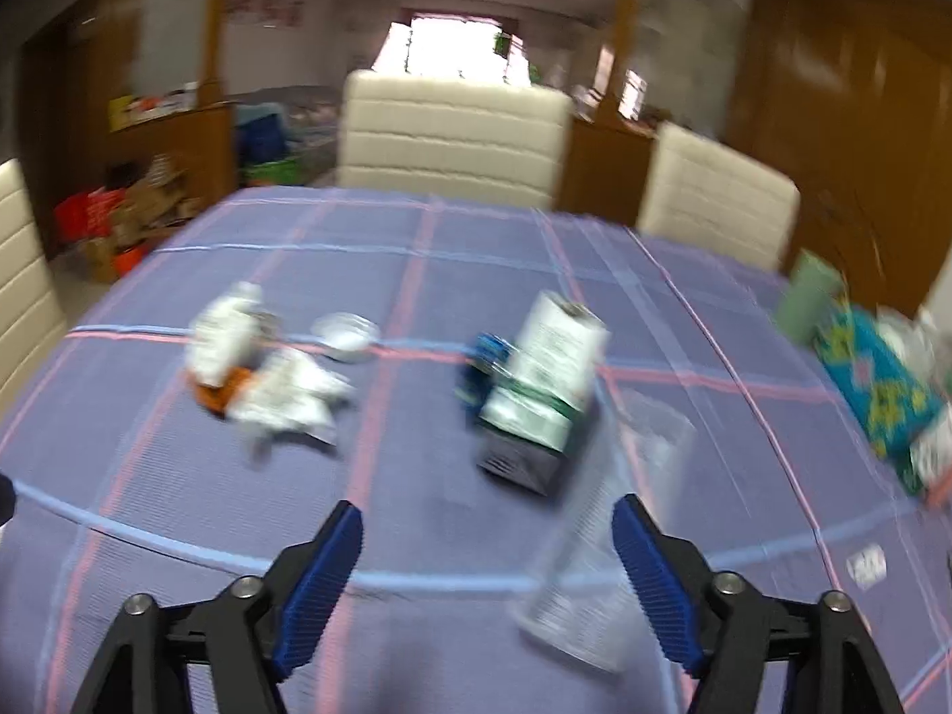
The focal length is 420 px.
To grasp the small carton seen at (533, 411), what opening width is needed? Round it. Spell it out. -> Five centimetres
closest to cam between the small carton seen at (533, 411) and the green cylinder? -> The small carton
